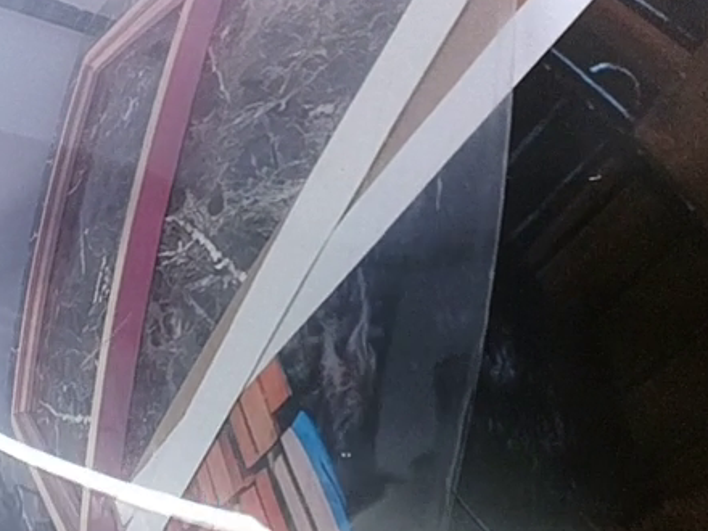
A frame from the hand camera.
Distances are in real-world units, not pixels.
distance from the spot at x=184, y=187 to the spot at x=222, y=449 - 15.2 cm
camera range to the spot at x=623, y=514 - 9.8 cm
3D distance between the spot at x=694, y=335 and the spot at x=623, y=514 - 4.0 cm
the spot at x=694, y=335 or the spot at x=184, y=187 farther away - the spot at x=184, y=187
the spot at x=691, y=214 camera distance - 10.2 cm
the spot at x=229, y=290 distance from lens - 23.7 cm
